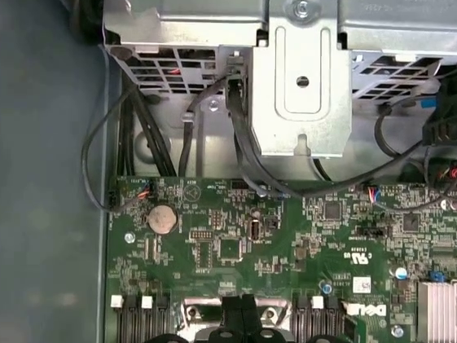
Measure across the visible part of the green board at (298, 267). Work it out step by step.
Actual size: about 22.8 cm
Endpoints: (108, 244), (422, 282)
Size in the image = sqrt((422 - 108)^2 + (282 - 244)^2) = 316 px
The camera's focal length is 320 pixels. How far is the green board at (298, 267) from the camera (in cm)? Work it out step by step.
Depth = focal length * actual size / size in the image = 320 * 22.8 / 316 = 23.1 cm
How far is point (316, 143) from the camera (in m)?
0.154
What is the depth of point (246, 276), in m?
0.232
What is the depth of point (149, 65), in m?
0.187
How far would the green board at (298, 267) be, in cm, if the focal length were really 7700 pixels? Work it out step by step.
Depth = focal length * actual size / size in the image = 7700 * 22.8 / 316 = 555.6 cm
